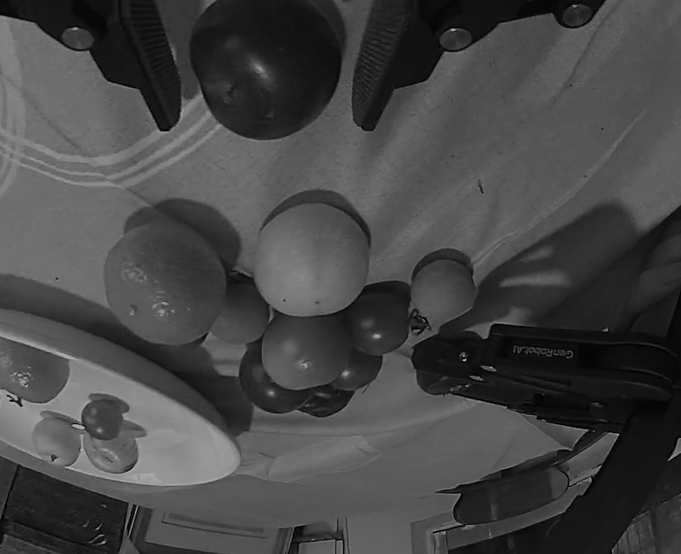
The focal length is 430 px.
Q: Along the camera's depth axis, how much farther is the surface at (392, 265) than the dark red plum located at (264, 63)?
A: 4.0 inches
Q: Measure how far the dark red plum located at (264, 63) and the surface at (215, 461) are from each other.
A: 11.7 inches
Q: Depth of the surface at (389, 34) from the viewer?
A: 3.0 inches
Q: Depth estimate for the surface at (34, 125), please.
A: 4.6 inches
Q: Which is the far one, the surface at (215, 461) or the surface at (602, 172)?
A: the surface at (215, 461)
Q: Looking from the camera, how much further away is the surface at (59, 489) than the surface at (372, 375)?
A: 31.4 inches
